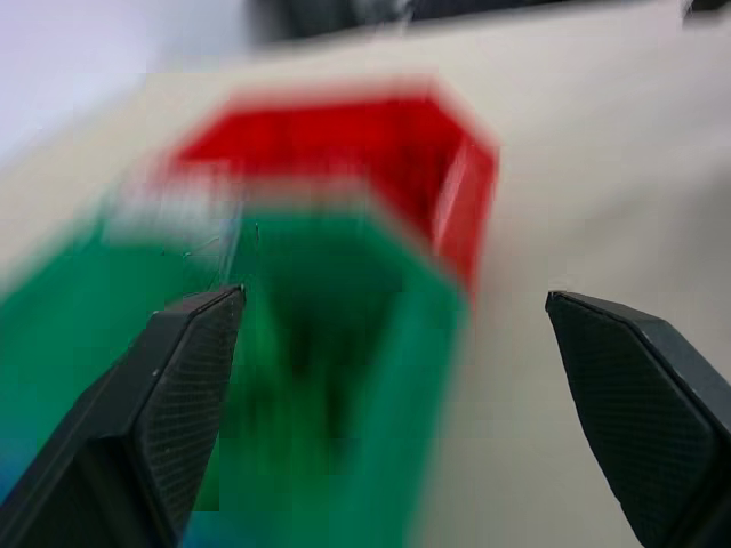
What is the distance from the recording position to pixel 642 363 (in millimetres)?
69

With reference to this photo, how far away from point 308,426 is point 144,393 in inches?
4.31

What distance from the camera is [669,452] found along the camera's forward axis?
63 mm

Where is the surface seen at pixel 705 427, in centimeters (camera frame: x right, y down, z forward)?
(4.4, 2.0, 5.8)

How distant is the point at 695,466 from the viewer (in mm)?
59

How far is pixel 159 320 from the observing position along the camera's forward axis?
0.246ft

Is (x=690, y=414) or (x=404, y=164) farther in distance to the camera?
(x=404, y=164)

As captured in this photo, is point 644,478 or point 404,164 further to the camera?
point 404,164

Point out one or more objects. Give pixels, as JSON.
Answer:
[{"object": "red bin", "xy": [344, 148]}, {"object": "green bin", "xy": [344, 341]}]

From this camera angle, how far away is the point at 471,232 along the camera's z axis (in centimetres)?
21.3

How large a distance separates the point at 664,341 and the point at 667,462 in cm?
1.8

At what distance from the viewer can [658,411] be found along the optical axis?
65mm

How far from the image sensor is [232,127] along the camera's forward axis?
30.6 centimetres

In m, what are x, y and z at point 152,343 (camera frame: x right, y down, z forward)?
(-0.033, 0.010, 0.069)

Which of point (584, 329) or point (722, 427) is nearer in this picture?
point (722, 427)

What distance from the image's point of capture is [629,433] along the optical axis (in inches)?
2.81

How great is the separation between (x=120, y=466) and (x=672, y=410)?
2.96 inches
